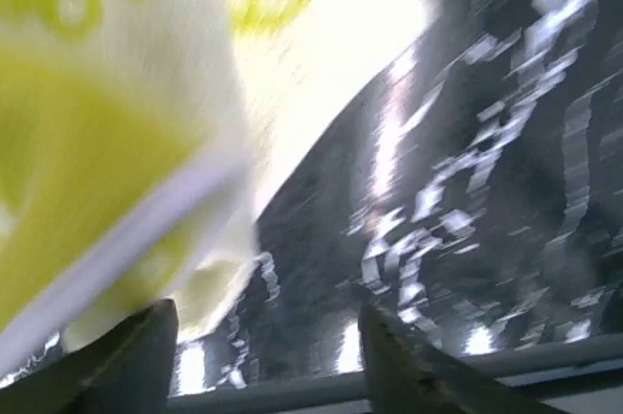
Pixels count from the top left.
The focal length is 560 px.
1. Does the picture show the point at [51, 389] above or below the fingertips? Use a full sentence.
In the picture, the point at [51, 389] is below the fingertips.
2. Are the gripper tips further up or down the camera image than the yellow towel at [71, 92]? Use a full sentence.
The gripper tips are further down in the camera image.
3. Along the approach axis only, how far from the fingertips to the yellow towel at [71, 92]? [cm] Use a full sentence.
Along the gripper's pointing direction, the yellow towel at [71, 92] lies ahead of the fingertips by 2.6 cm.
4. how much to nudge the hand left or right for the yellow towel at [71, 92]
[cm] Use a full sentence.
Compared with the fingertips, the yellow towel at [71, 92] sits off to the side by 4.4 cm left.
